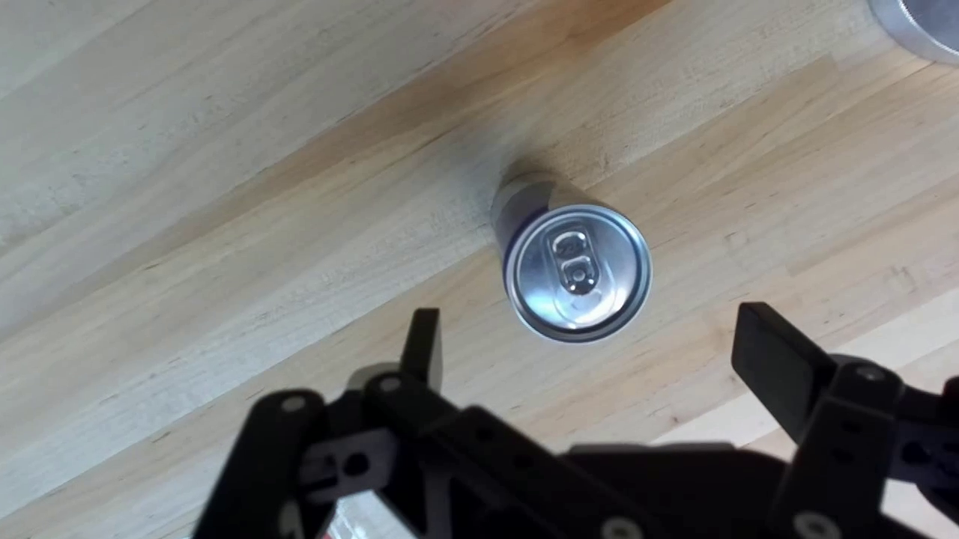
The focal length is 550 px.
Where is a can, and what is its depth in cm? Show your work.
Pixel: (574, 251)
Endpoints: (503, 269), (644, 240)
Span in the image = √((644 - 503)² + (269 - 240)²) = 144 px
Real span ≈ 5.0 cm
Depth = focal length · real span / span in the image = 550 · 5.0 / 144 = 19.1 cm
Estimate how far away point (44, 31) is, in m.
0.28
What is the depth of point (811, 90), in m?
0.30
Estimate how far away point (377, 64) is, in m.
0.29
